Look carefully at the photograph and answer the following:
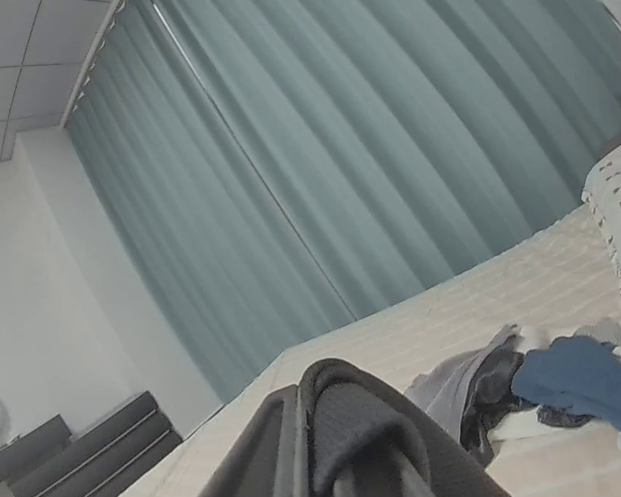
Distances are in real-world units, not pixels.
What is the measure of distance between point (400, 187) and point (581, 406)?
4.386 feet

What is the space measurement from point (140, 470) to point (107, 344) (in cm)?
99.2

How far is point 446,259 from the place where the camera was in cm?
165.1

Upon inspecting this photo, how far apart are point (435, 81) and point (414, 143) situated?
273 millimetres

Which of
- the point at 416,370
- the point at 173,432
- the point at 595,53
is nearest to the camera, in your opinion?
the point at 416,370

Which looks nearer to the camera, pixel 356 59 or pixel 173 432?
pixel 356 59

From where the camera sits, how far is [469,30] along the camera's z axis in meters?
1.25

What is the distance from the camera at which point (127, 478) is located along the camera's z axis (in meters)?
2.27

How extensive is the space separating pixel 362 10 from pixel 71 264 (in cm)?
272.6

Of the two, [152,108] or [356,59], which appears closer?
[356,59]

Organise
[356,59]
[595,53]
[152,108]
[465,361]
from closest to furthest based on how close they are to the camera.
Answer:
1. [465,361]
2. [595,53]
3. [356,59]
4. [152,108]

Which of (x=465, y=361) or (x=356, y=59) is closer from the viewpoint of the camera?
(x=465, y=361)

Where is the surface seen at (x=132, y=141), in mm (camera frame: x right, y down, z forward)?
(-1294, -745, 2490)

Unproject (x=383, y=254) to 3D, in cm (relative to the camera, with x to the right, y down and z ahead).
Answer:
(34.8, 3.3, 180.7)

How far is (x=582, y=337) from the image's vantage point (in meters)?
0.45

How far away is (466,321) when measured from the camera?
96.2 centimetres

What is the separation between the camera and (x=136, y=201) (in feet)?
8.79

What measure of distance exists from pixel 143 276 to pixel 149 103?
140.8cm

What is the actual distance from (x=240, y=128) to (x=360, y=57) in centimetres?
77.9

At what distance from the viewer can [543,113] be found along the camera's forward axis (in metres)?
1.24

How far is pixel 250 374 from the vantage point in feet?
8.76

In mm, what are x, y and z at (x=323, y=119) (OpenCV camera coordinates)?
(65, -600, 1704)

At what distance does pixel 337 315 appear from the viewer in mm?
2074
